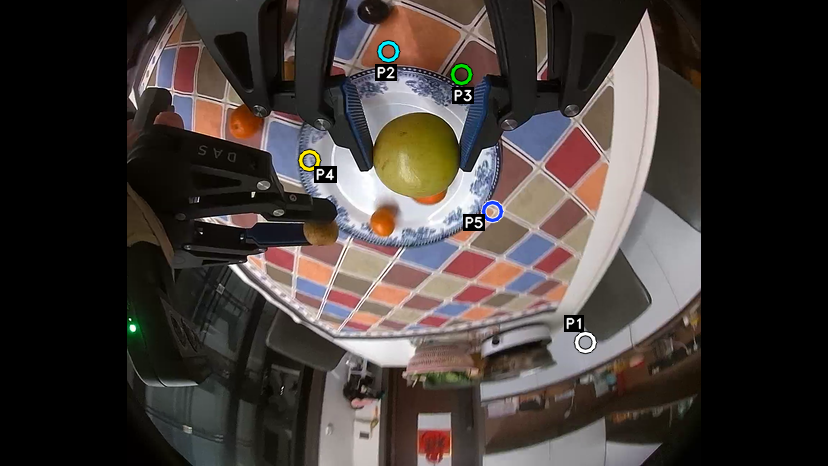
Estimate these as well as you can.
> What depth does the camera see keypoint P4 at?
around 8.3 inches
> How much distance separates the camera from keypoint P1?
around 43.1 inches
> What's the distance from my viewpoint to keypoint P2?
around 5.9 inches
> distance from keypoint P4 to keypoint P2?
around 5.4 inches
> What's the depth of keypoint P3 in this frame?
around 6.4 inches
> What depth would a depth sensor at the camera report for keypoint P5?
around 10.7 inches
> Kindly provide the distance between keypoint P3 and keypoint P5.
around 6.7 inches
